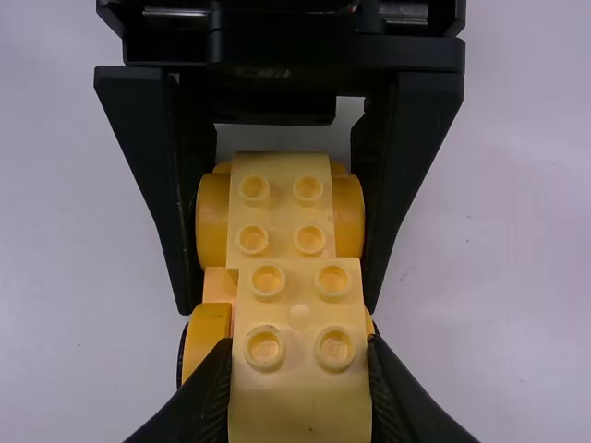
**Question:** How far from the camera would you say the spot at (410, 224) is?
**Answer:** 15.5 cm

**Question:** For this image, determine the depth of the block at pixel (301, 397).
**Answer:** 8.0 cm

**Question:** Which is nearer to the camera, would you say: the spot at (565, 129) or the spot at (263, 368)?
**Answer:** the spot at (263, 368)

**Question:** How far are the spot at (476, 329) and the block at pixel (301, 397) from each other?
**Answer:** 8.9 cm

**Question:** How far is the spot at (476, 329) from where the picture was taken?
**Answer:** 13.7 cm

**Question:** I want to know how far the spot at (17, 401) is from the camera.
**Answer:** 12.0 cm

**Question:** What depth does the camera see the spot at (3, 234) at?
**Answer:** 14.5 cm

